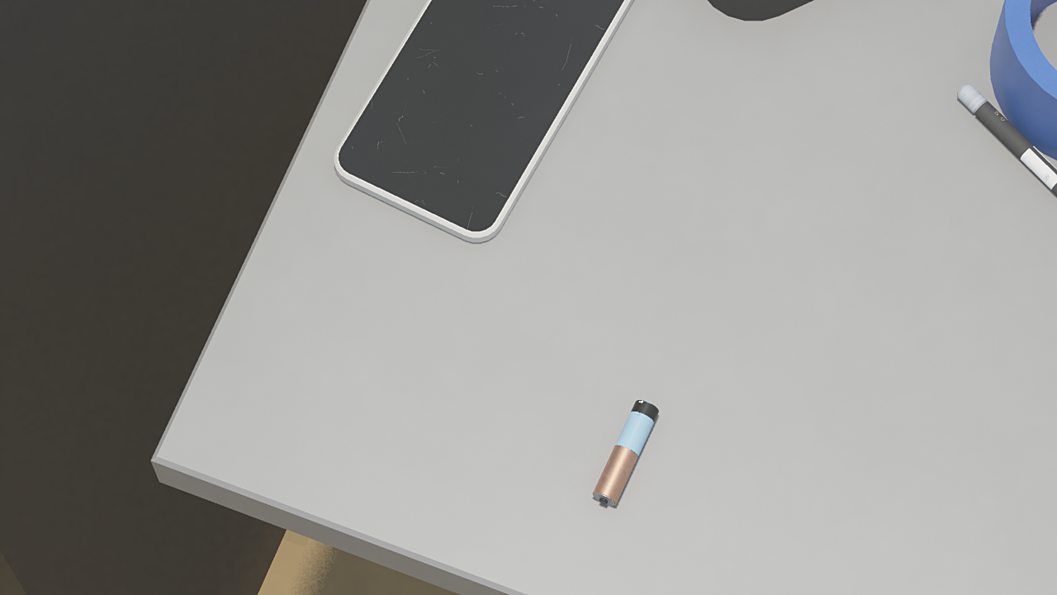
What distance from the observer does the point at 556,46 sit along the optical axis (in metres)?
1.22

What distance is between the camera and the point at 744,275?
1.19 m

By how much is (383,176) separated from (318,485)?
0.14 meters

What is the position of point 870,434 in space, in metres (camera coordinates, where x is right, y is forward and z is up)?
(0.139, 1.157, -0.056)

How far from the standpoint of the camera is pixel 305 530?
116.6cm

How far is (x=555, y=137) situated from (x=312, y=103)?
0.45m

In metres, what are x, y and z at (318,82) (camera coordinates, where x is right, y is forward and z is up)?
(-0.120, 1.633, 0.123)

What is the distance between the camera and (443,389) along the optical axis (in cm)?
116.8

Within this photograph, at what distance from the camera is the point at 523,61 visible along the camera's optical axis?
47.93 inches

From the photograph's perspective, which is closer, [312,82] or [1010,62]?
[1010,62]

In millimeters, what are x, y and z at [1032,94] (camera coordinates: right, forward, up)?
(208, 1175, 84)

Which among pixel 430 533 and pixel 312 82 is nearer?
pixel 430 533

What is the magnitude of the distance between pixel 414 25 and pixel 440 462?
197 millimetres

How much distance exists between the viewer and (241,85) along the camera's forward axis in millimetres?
1487

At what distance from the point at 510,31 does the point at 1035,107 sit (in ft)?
0.74

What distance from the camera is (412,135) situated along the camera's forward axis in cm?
120.4

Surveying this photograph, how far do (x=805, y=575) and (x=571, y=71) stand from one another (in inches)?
9.47

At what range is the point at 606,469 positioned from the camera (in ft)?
3.75

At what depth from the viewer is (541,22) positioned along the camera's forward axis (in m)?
1.23

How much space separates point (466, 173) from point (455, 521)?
15.1 cm

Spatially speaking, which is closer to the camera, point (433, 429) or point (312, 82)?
point (433, 429)
